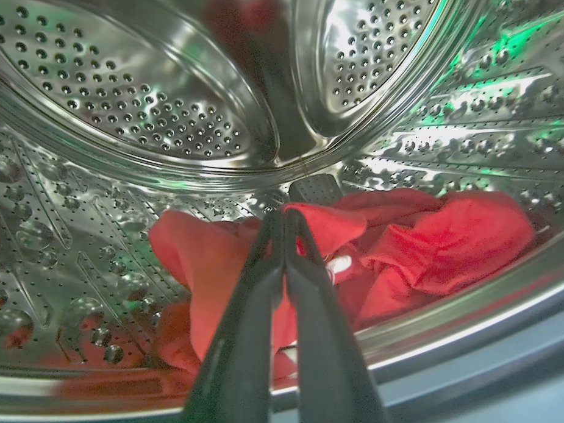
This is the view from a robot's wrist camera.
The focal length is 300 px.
Compute the depth difference, the surface at [467, 352] minus the surface at [527, 388].

0.02 m.

Give me the range from the camera to the surface at [396, 386].
A. 0.18 m
B. 0.08 m
C. 0.04 m
D. 0.39 m

A

Estimate the real-world distance between the surface at [556, 394] and the surface at [400, 361].
A. 0.08 m
B. 0.05 m

A

Estimate depth: the surface at [556, 394].
A. 0.14 m
B. 0.43 m
C. 0.20 m
D. 0.29 m

A

Measure how much further back the surface at [400, 361] is relative to the surface at [542, 410].
A. 0.01 m
B. 0.03 m
C. 0.05 m
D. 0.08 m

C

Judge whether the surface at [452, 364] lies more than 0.39 m away from the camera.
A. No
B. Yes

A

Distance, the surface at [527, 388] to the surface at [467, 352]?
A. 0.03 m
B. 0.05 m

A

